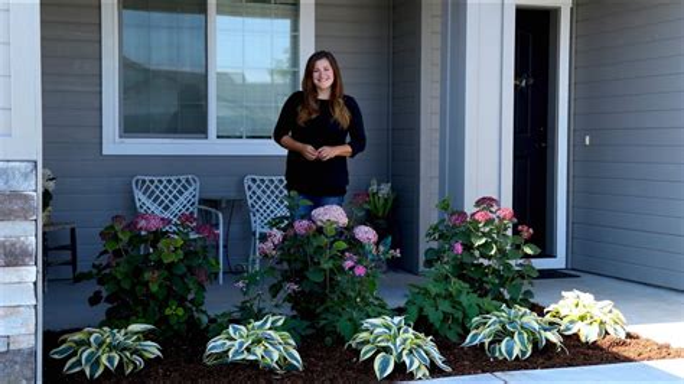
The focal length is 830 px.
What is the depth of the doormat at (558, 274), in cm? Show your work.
Edge pixels: (535, 278), (580, 276)
Physical span ≈ 33.7 cm
Apparent span = √((580 − 535)² + (278 − 276)²) = 45 px
Distance from the camera = focal length × physical span ÷ apparent span = 830 × 33.7 ÷ 45 = 621.6 cm
